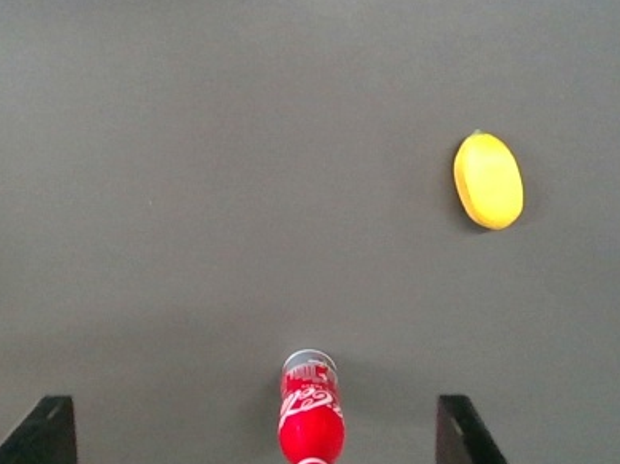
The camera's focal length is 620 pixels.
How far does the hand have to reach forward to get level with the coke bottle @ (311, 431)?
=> 28.3 cm
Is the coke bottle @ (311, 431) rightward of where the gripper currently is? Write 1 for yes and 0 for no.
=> 1
